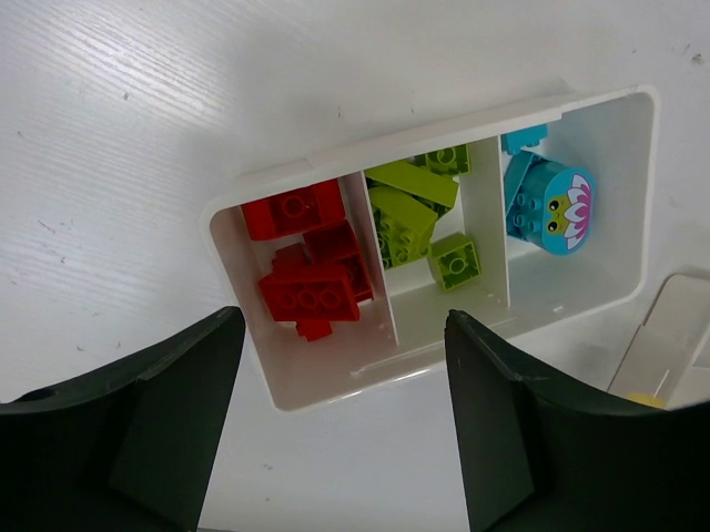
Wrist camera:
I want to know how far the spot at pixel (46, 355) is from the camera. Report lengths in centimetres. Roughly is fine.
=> 31 cm
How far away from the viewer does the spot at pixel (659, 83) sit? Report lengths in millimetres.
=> 345 mm
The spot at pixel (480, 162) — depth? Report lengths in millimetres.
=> 288 mm
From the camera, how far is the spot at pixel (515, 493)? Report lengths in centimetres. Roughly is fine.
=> 8 cm
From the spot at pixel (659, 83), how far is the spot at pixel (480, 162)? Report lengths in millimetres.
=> 188 mm
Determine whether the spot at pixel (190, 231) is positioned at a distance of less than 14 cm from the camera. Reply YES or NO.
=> NO
